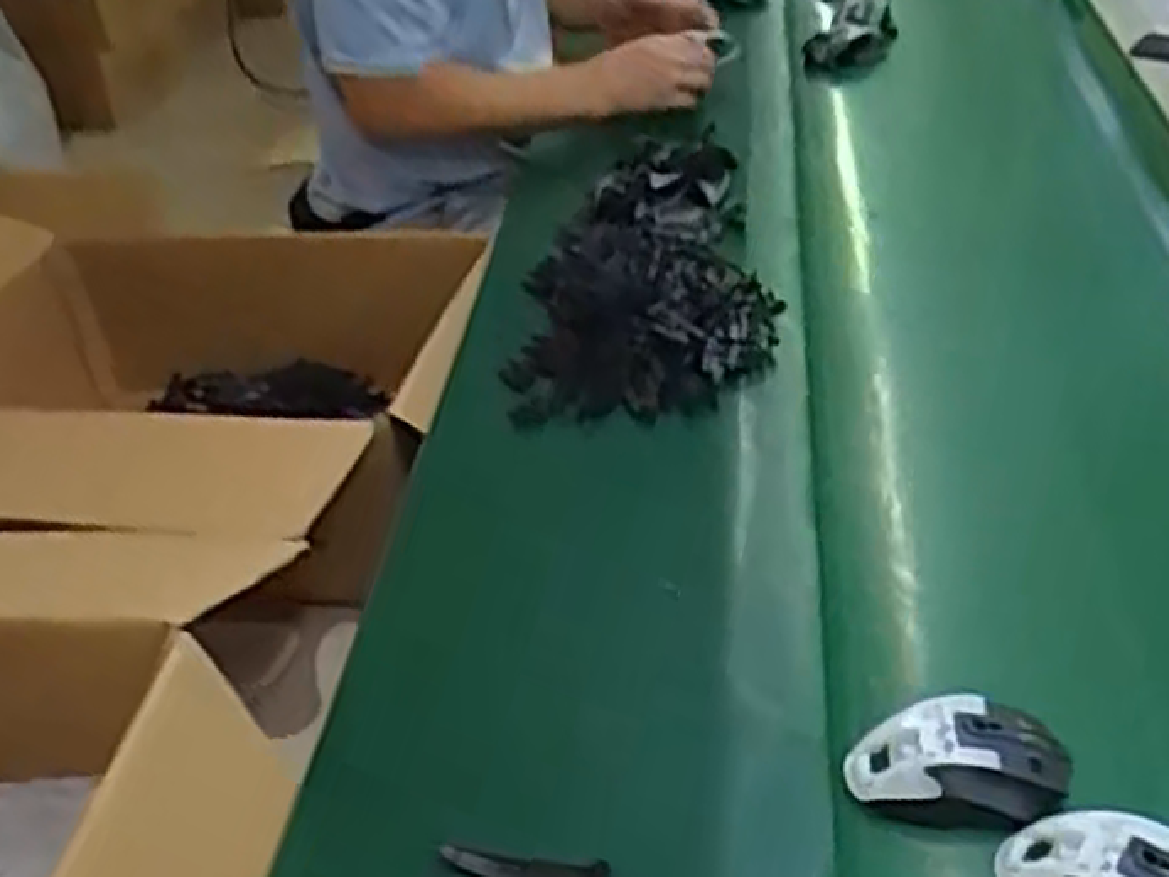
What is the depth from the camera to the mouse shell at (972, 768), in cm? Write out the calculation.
Edge pixels: (843, 760), (1073, 767)
Actual span parallel to the image plane ~ 12.5 cm
Span in the image = sqrt((1073 - 843)**2 + (767 - 760)**2) = 230 px
Focal length ~ 1330 px
Distance = focal length * actual span / span in the image = 1330 * 12.5 / 230 = 72.3 cm
